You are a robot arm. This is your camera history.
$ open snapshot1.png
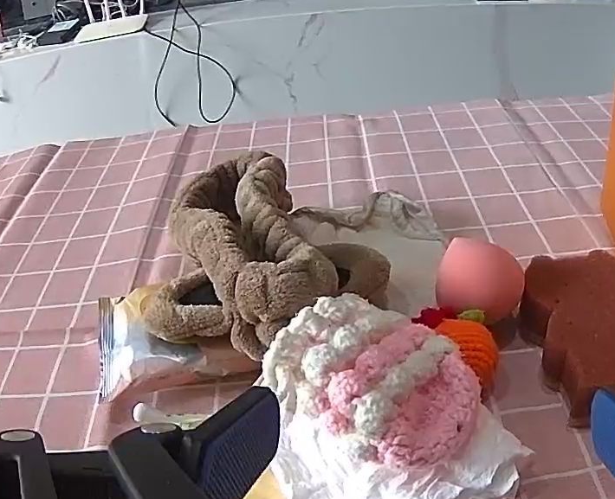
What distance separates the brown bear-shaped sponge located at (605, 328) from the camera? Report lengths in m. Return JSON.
{"answer_m": 0.327}
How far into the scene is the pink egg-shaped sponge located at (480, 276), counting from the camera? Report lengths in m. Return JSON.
{"answer_m": 0.357}
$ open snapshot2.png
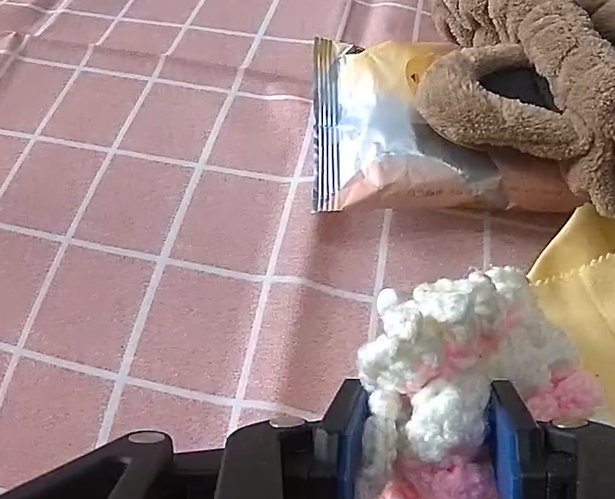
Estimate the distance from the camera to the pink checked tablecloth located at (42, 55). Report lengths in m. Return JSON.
{"answer_m": 0.294}
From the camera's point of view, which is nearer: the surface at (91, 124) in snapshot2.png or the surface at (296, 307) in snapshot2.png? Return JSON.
{"answer": "surface at (296, 307) in snapshot2.png"}
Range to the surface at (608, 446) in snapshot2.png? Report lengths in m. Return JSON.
{"answer_m": 0.087}
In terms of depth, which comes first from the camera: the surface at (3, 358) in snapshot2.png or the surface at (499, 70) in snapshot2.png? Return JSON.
{"answer": "surface at (3, 358) in snapshot2.png"}
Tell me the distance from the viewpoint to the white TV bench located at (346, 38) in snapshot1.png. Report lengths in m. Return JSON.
{"answer_m": 1.576}
